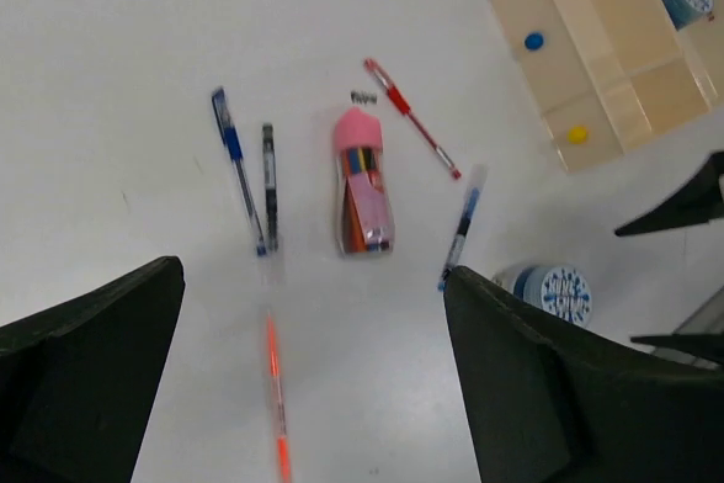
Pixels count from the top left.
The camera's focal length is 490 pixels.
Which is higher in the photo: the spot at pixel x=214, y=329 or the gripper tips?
The gripper tips are higher in the photo.
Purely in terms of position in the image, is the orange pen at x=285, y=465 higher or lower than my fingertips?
The orange pen at x=285, y=465 is lower in the image.
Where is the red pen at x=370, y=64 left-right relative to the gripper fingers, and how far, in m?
My estimate is 0.043 m to the right.
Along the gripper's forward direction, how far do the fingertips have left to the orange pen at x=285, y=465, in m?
Looks like 0.008 m.
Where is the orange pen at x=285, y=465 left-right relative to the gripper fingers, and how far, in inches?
From here, 1.2 in to the left.
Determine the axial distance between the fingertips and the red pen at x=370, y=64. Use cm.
33.9 cm forward.
